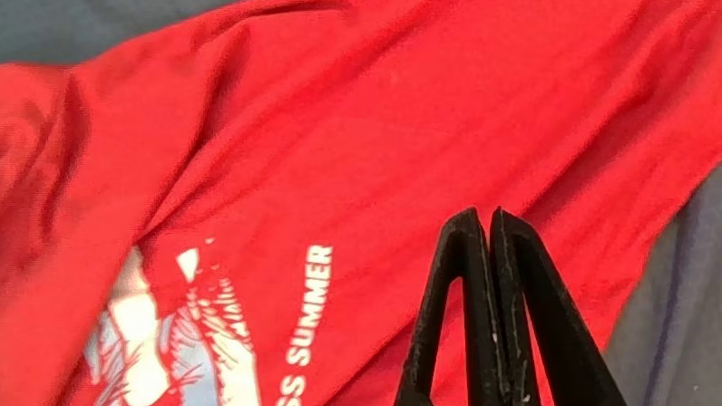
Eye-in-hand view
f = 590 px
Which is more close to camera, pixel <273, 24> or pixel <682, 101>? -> That would be pixel <682, 101>.
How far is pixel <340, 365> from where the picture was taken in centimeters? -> Close to 28.6 cm.
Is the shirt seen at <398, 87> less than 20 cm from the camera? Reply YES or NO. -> NO
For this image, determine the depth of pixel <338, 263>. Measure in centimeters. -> Depth: 29.3 cm.
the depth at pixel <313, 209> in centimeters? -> 29.6 cm or so.
